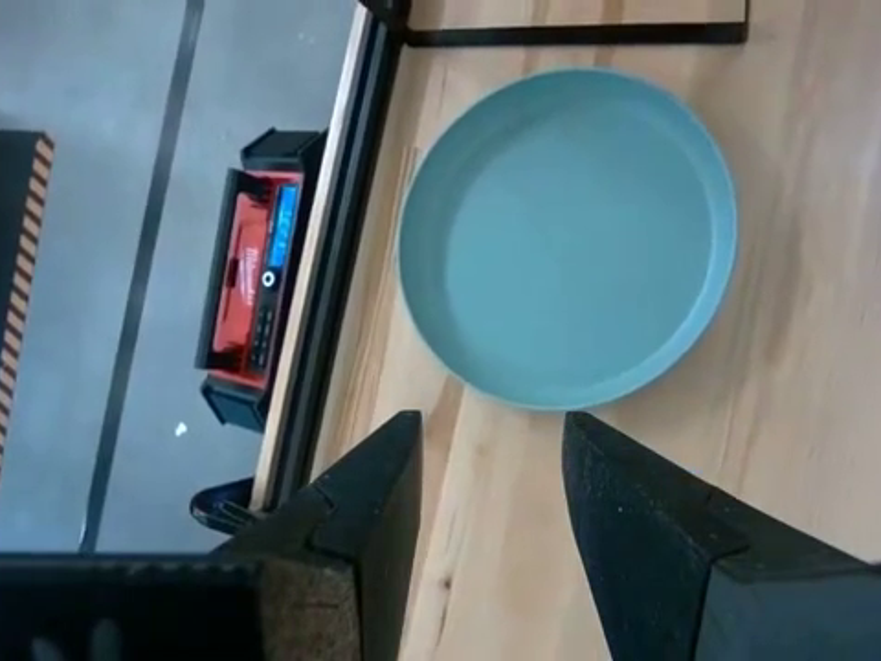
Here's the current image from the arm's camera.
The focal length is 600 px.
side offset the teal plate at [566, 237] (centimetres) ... right by 5.6
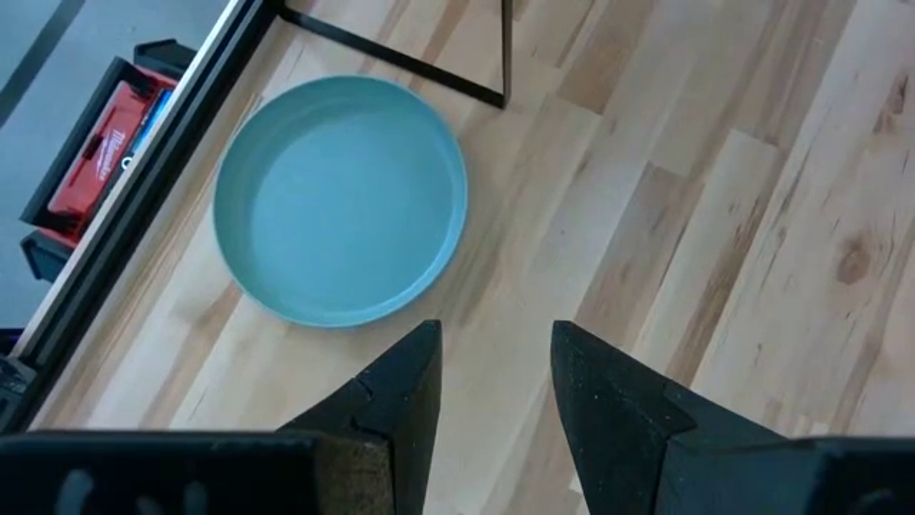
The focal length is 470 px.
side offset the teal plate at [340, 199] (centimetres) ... left by 10.1
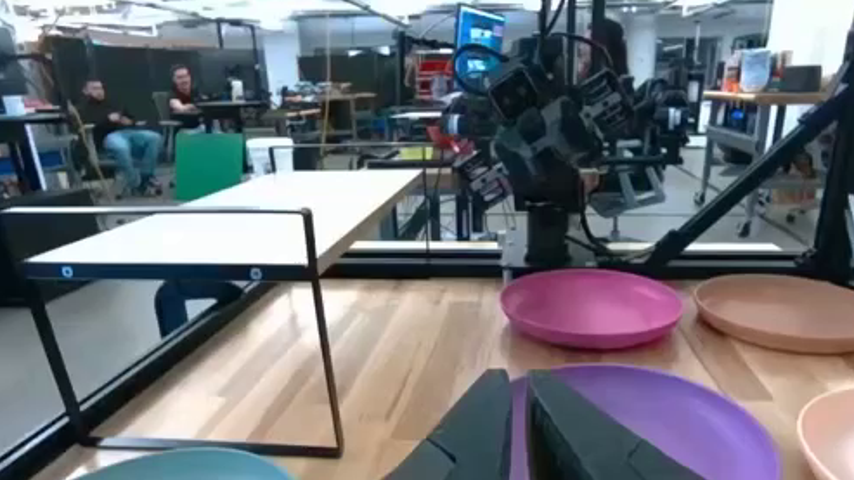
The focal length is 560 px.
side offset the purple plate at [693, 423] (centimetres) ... right by 15.5
